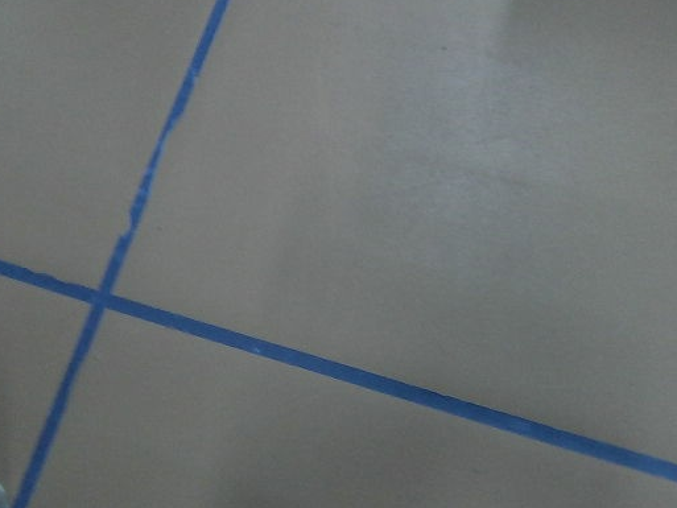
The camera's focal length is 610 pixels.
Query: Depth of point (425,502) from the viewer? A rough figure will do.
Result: about 36 centimetres
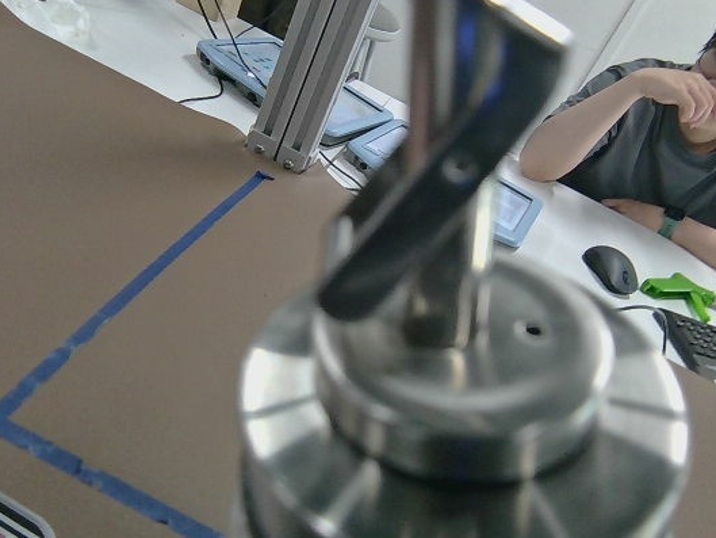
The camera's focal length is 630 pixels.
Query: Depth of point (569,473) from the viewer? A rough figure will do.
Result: about 11 centimetres
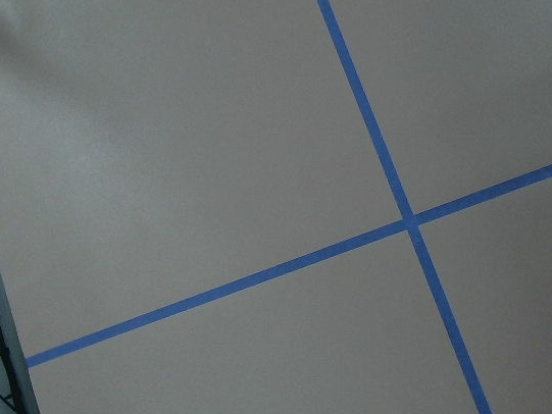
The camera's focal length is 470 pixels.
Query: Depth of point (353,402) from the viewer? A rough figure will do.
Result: about 41 centimetres
